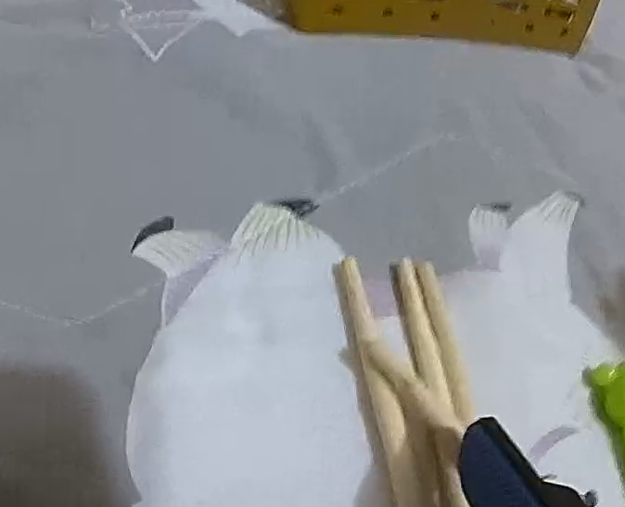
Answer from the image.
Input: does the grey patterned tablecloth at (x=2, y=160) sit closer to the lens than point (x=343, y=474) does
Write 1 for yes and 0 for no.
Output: 0
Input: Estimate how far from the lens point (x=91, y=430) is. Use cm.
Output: 11.9 centimetres.
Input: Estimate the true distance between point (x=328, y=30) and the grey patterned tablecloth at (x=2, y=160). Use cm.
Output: 14.3 centimetres.
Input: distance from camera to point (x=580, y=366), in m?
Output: 0.150 metres.
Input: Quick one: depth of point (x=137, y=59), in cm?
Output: 20.0 centimetres.
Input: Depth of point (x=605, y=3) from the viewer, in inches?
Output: 12.1 inches.
